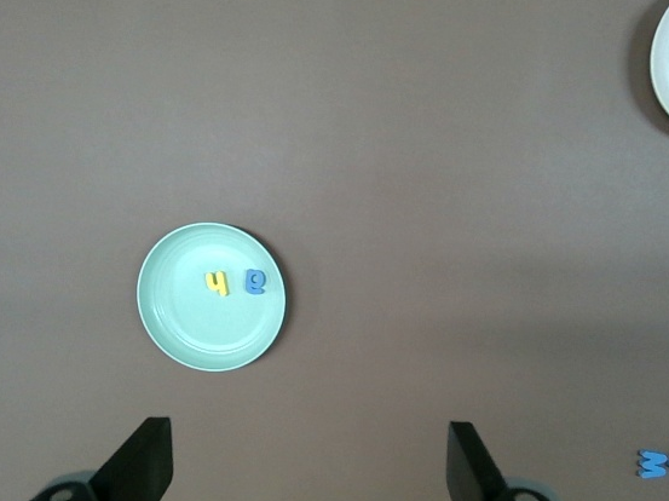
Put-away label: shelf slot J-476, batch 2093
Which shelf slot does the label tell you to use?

Slot J-476

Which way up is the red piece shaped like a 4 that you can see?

The piece shaped like a 4 is yellow, not red, and it looks upright.

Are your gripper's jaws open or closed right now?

They are open, with a wide gap between them.

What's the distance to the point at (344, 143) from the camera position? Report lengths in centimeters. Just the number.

61

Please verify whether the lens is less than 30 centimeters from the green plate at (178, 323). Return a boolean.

False

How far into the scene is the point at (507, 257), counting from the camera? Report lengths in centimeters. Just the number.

61

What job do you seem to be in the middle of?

Probably putting small character-shaped pieces on a plate

